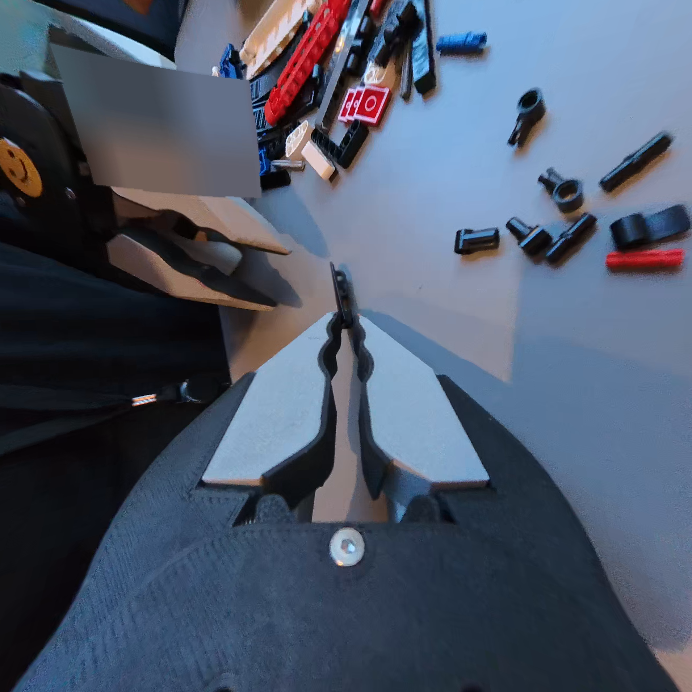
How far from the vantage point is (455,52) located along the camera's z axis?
12.9 cm

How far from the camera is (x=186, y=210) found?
5.51 inches

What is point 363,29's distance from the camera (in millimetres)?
159

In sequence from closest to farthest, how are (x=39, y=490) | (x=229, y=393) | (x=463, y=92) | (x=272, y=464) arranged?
(x=272, y=464) → (x=229, y=393) → (x=463, y=92) → (x=39, y=490)

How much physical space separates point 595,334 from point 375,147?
0.137 m

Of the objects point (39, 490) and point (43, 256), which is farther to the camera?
point (43, 256)

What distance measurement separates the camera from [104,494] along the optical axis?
205 mm

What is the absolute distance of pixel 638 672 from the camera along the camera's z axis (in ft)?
0.132

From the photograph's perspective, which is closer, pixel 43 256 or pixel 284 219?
pixel 284 219

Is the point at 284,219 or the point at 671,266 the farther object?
the point at 284,219

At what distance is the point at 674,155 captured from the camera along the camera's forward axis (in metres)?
0.081

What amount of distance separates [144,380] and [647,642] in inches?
11.96

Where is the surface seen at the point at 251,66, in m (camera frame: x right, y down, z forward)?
(-0.080, -0.234, 0.245)

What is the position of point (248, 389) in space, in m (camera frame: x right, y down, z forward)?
(-0.030, 0.013, 0.089)

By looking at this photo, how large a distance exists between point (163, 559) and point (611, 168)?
5.99 inches

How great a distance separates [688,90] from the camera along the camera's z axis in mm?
81

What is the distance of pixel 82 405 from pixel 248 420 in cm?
21.1

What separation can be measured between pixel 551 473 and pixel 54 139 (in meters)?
0.248

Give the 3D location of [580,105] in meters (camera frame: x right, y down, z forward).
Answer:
(0.078, -0.080, 0.097)

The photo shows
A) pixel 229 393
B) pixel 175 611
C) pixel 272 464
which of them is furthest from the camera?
pixel 229 393

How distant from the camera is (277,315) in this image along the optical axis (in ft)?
0.685

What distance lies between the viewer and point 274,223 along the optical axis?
0.722ft

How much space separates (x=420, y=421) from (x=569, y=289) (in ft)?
0.223
